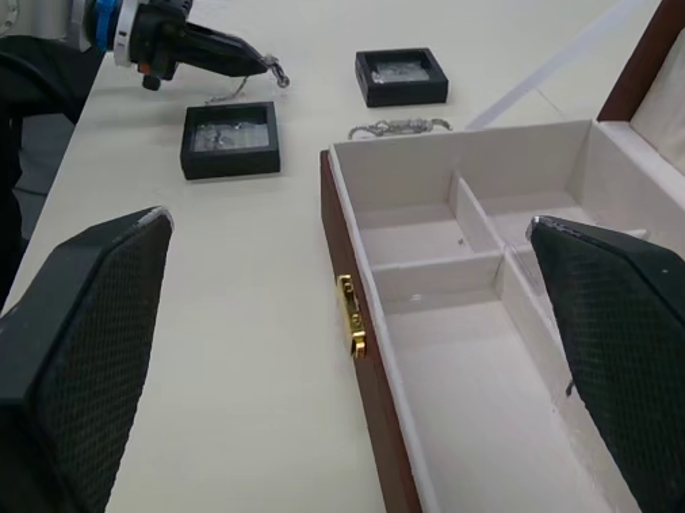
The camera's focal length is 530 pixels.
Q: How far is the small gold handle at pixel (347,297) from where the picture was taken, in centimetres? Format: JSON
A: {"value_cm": 22.7}
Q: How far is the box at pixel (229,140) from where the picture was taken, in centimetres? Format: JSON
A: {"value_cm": 40.2}
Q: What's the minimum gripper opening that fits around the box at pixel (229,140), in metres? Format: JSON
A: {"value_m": 0.069}
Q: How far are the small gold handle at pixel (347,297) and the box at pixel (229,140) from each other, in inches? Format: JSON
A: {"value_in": 8.2}
